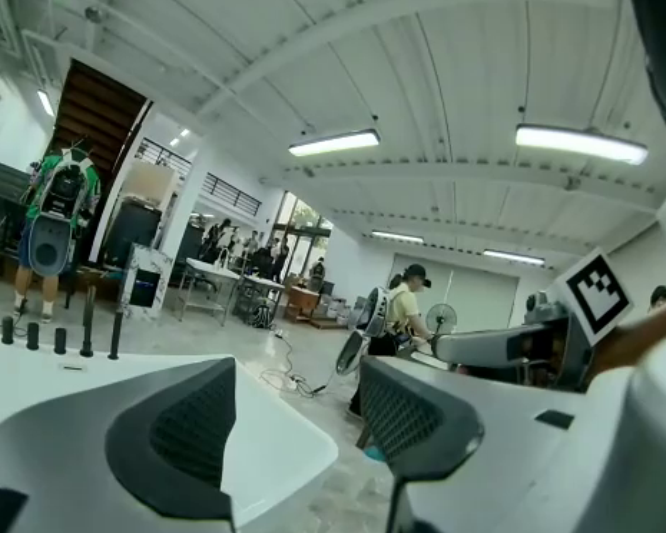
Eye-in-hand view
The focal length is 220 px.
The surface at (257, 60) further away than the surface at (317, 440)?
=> Yes.
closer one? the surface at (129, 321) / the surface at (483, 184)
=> The surface at (129, 321).
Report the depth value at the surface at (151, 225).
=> 2.30 m.
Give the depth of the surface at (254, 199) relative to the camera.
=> 5.34 m.
